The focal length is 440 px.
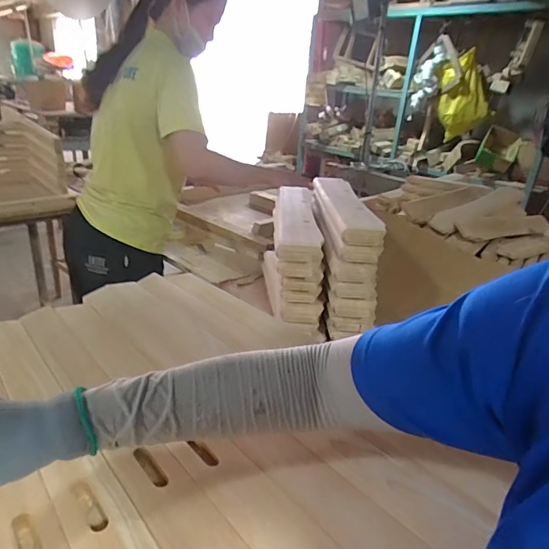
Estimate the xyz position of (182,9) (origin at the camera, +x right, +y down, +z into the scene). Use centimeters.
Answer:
(-26.6, -77.1, 126.6)

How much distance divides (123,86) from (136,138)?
13.9cm

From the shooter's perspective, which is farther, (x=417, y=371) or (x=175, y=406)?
(x=175, y=406)

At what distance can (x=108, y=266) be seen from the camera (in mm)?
1227

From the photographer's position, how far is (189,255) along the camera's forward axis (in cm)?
135.6

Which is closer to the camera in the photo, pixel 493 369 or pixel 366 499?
pixel 493 369

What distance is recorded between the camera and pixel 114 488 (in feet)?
1.350

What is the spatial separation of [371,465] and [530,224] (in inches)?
57.60

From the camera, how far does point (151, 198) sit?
4.299 feet

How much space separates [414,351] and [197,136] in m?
0.942

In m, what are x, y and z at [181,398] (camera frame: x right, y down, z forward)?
(-0.072, 0.097, 0.338)

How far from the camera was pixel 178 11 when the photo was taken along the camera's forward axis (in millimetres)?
1271

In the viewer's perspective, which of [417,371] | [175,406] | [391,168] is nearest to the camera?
[417,371]

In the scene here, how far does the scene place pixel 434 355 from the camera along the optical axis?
0.291m

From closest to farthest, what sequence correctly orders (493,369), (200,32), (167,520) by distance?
(493,369)
(167,520)
(200,32)

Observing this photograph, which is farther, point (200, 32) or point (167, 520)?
point (200, 32)

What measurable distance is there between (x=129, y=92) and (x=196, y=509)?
1.040 m

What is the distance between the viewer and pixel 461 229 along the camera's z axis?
4.622 ft

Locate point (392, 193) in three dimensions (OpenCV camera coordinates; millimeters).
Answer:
(461, -318, 1703)

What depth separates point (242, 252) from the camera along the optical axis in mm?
1382

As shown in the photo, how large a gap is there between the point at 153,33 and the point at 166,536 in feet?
4.224

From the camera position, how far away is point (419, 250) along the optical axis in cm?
124.0

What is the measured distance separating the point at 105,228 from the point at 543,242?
1401mm
